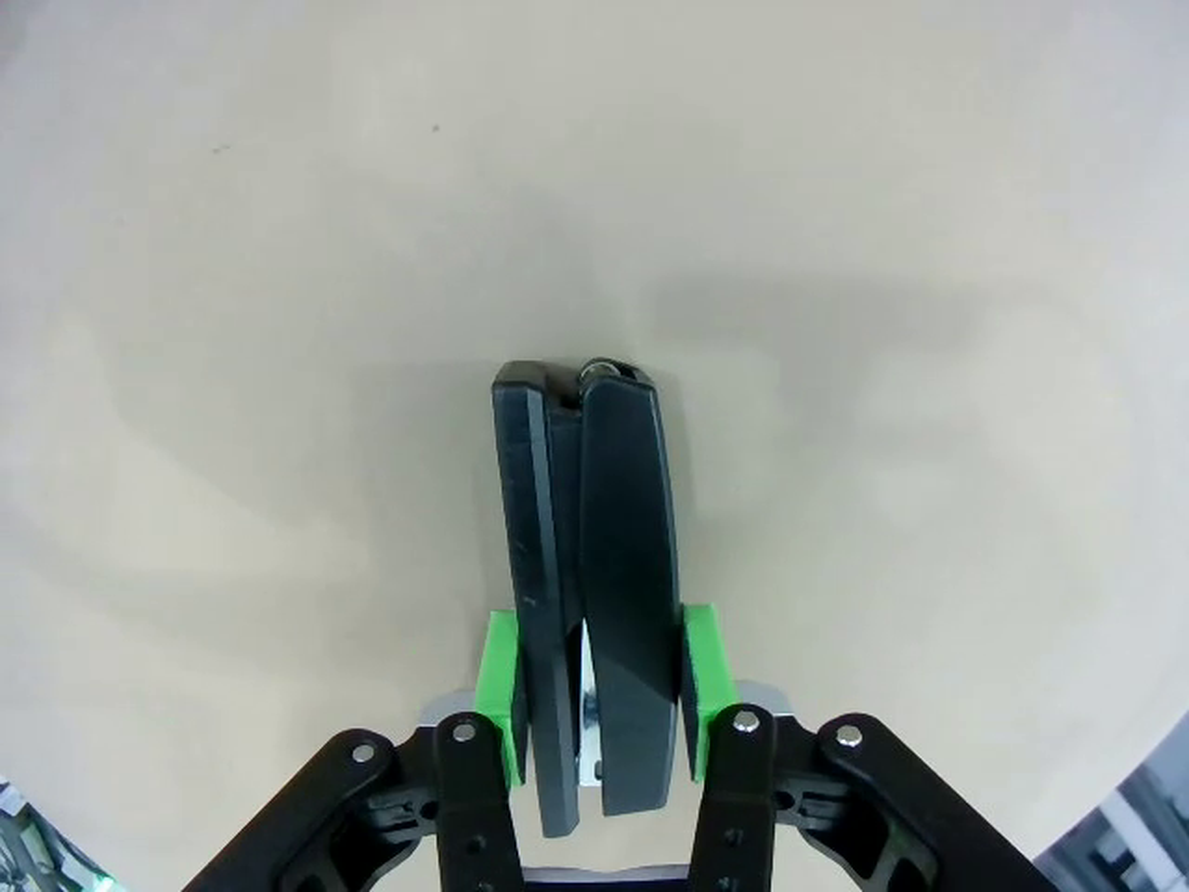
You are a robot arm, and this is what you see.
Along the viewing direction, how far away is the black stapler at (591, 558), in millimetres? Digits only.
131
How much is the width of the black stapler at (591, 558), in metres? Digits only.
0.032
